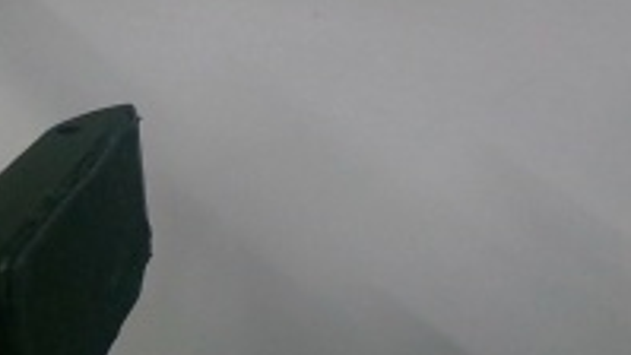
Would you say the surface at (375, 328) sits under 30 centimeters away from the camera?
yes
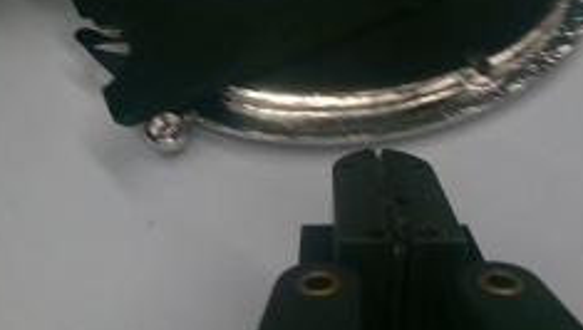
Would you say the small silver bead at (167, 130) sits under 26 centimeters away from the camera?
yes
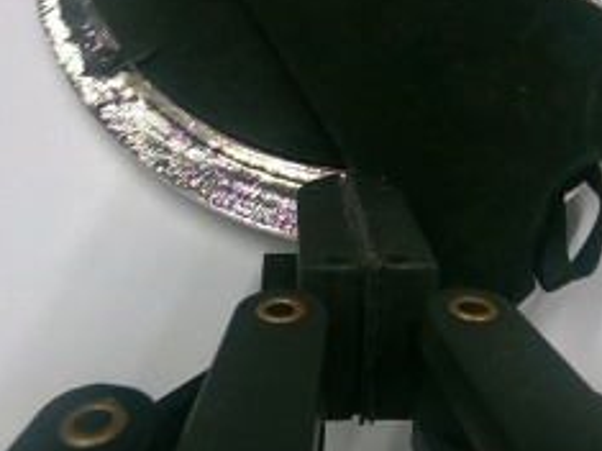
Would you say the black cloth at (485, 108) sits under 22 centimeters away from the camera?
yes
